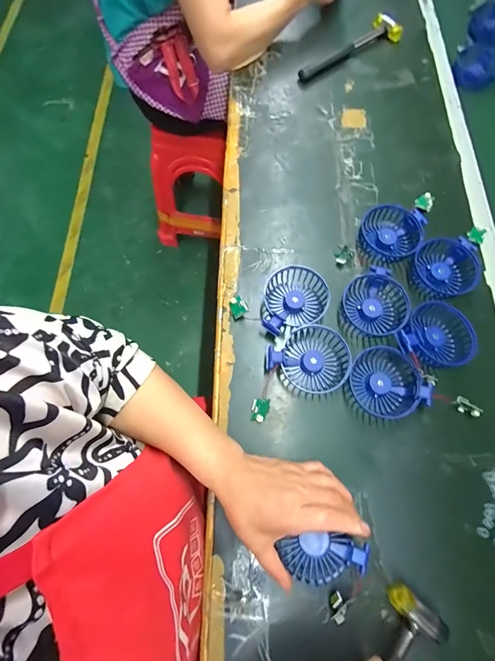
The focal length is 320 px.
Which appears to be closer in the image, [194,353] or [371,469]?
[371,469]

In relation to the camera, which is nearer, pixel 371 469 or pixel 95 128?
pixel 371 469

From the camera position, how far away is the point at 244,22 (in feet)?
1.80

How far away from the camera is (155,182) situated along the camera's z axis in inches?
40.47

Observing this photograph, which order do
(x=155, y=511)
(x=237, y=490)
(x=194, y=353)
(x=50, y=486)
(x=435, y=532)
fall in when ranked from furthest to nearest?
(x=194, y=353) > (x=435, y=532) > (x=237, y=490) > (x=155, y=511) > (x=50, y=486)

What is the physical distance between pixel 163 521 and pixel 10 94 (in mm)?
1886

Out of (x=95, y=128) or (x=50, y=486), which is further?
(x=95, y=128)

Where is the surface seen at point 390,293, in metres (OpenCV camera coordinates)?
(0.203, -0.053, 0.450)

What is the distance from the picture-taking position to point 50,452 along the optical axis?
0.23m

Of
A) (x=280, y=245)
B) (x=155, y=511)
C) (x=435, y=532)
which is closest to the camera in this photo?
(x=155, y=511)

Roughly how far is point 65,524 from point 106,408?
141 millimetres

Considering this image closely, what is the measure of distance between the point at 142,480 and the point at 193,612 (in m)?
0.17

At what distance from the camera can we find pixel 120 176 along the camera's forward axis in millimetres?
1336

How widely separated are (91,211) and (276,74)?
3.296 feet

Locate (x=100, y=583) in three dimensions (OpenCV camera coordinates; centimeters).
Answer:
(-10.3, 17.7, 22.1)

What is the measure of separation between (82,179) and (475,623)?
5.525 ft

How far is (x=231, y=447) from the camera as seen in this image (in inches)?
14.06

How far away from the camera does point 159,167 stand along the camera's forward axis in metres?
0.98

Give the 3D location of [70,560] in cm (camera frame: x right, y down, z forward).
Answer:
(-11.5, 14.9, 20.5)

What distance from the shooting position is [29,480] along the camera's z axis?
188mm

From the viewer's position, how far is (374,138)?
21.81 inches

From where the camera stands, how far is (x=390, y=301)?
450mm

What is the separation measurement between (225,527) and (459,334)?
38.5 cm
